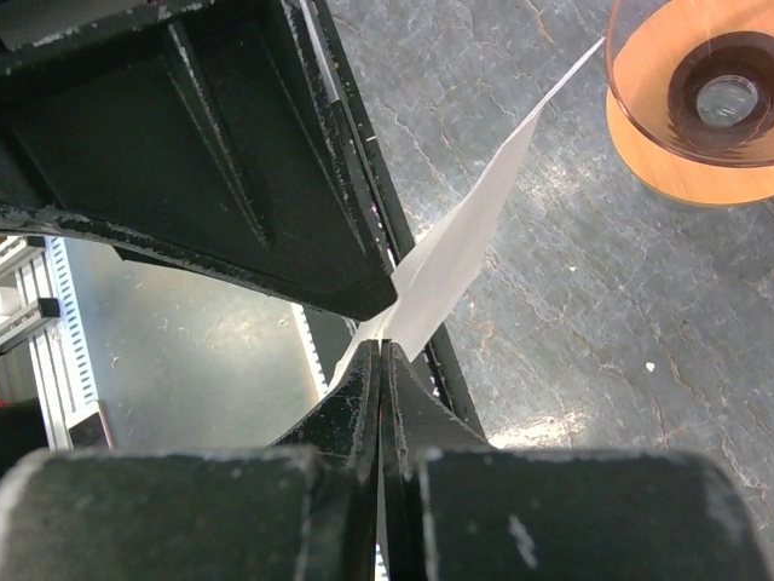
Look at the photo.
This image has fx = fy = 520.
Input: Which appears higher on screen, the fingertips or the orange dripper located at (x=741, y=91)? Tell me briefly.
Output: The orange dripper located at (x=741, y=91) is higher in the picture.
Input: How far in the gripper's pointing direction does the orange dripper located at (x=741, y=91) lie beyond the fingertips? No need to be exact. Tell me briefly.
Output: The orange dripper located at (x=741, y=91): 19 centimetres.
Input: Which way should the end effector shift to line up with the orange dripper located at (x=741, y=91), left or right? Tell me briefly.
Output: Right, judging by the image.
